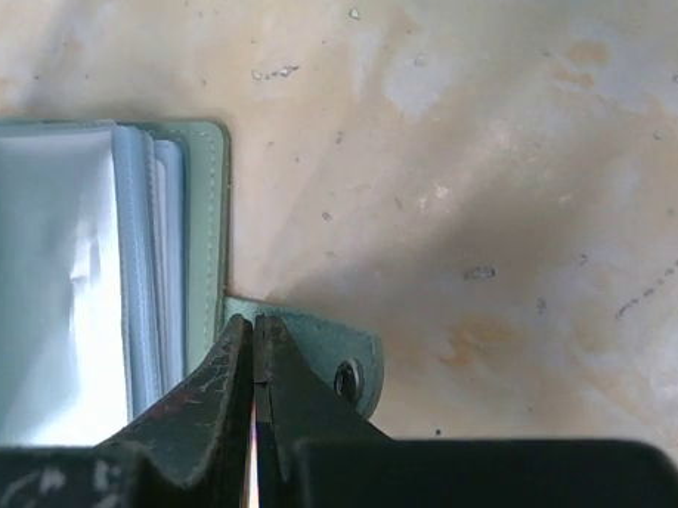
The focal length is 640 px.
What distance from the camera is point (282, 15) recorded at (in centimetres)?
13.9

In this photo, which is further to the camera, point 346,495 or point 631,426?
point 631,426

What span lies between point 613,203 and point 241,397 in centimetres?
7.6

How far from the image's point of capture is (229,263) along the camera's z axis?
155 millimetres

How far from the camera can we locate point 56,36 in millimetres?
163

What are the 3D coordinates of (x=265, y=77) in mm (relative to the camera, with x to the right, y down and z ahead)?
(-17, -40, 143)

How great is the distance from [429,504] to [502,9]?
0.364ft

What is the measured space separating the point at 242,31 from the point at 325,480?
0.128 m

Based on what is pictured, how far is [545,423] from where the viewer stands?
133 millimetres

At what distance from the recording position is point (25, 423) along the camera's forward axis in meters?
0.184

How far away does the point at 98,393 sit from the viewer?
0.173m

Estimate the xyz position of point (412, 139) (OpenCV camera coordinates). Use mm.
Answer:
(15, -24, 133)

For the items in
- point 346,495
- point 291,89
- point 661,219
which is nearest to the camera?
point 346,495

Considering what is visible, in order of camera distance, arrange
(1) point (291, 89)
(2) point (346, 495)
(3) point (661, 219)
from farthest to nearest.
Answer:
(1) point (291, 89) → (3) point (661, 219) → (2) point (346, 495)

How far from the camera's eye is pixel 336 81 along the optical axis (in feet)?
0.451

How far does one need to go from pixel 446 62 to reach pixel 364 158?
2.6cm

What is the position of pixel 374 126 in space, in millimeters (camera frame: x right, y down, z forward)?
(7, -27, 136)

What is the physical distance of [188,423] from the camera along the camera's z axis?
3.30 inches

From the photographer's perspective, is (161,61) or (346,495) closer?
(346,495)

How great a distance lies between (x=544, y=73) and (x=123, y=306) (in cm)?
11.5

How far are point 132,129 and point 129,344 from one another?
0.186 feet

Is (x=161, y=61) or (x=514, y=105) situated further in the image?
(x=161, y=61)

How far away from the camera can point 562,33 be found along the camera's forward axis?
0.120m
